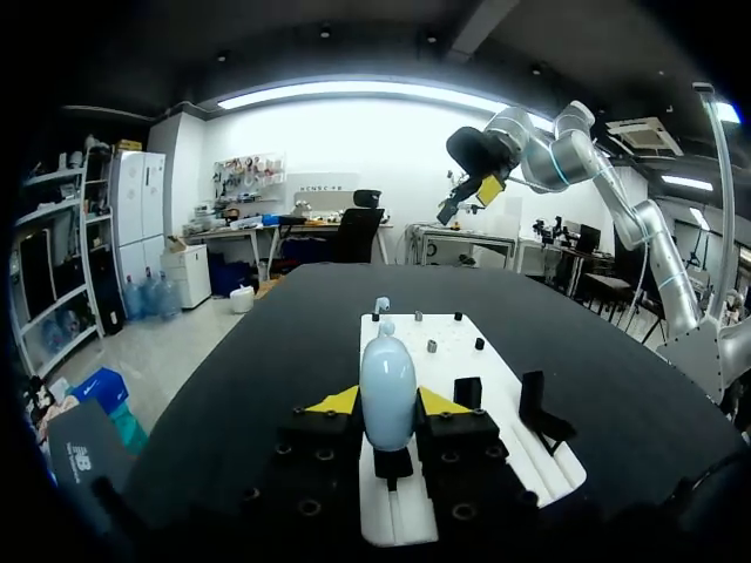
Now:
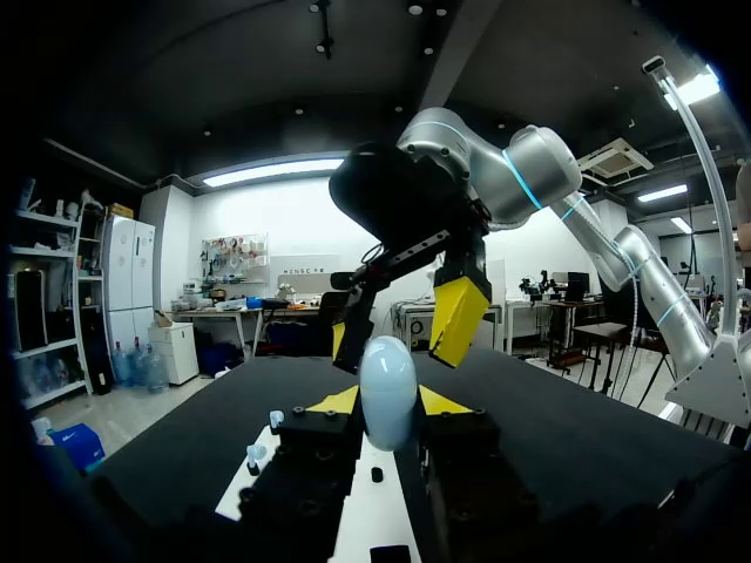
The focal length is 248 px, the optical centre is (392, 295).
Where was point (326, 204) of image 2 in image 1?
[351, 124]
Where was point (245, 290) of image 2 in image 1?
[260, 208]
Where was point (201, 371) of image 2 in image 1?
[213, 292]
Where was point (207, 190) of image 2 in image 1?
[220, 113]
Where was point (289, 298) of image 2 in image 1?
[305, 215]
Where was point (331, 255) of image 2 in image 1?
[351, 173]
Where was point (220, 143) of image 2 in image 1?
[235, 67]
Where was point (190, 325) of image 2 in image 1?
[204, 247]
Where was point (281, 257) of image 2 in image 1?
[298, 174]
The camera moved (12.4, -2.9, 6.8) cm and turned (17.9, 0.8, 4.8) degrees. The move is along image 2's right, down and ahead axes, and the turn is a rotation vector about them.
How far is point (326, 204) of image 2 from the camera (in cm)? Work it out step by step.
Match in image 1: (351, 124)
Lens distortion: too large to triangulate
Estimated depth ~ 303.3 cm
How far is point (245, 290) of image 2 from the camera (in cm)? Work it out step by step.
Match in image 1: (260, 208)
Lens distortion: too large to triangulate
Estimated depth ~ 286.6 cm
